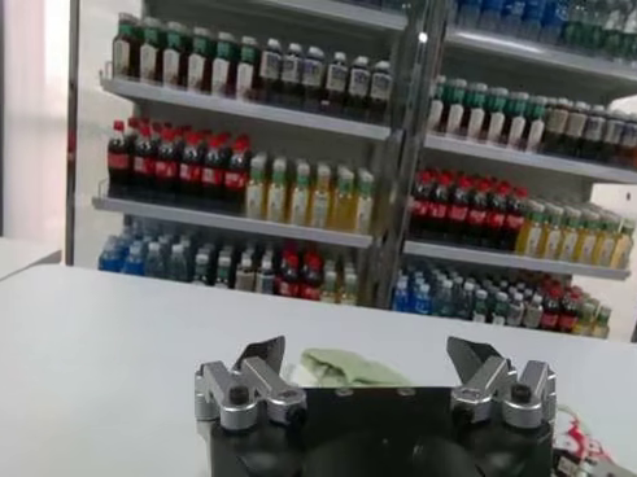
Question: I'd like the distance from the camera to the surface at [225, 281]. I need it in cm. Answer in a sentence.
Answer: Looking through the camera, the surface at [225, 281] is about 144.4 centimetres away.

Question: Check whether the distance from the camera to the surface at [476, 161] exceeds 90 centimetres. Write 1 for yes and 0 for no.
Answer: 1

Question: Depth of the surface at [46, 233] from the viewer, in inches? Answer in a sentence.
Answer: Along the camera's viewing axis, the surface at [46, 233] is 81.7 inches out.

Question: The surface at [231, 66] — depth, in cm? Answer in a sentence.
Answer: Seen from the camera, the surface at [231, 66] lies at a depth of 134.6 centimetres.

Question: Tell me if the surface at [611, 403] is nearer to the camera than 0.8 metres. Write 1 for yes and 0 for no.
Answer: 1

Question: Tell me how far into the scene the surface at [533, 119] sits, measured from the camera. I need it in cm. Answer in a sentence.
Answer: The surface at [533, 119] appears at a camera distance of 143.1 centimetres.

